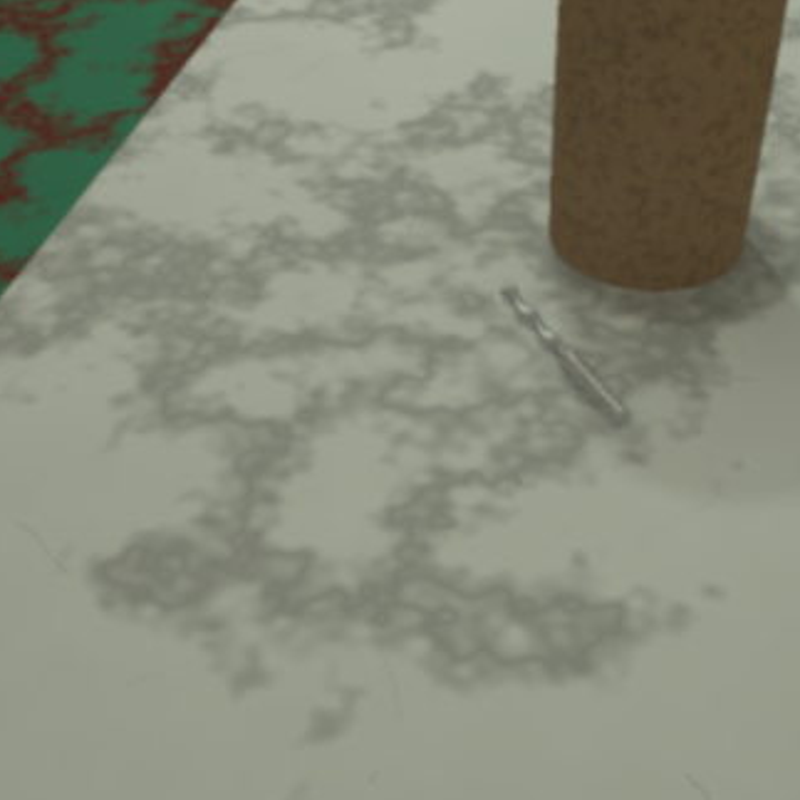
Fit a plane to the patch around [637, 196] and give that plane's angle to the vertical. 1°
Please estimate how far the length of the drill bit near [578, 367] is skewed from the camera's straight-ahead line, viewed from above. 23°
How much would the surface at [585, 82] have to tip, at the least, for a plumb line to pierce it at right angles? 90°
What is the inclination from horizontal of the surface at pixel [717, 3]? 90°
